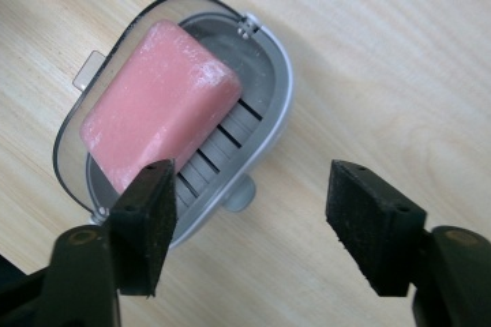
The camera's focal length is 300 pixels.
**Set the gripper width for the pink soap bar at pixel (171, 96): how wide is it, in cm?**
5.5

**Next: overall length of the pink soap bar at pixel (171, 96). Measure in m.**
0.082

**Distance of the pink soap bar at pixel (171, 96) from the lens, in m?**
0.142

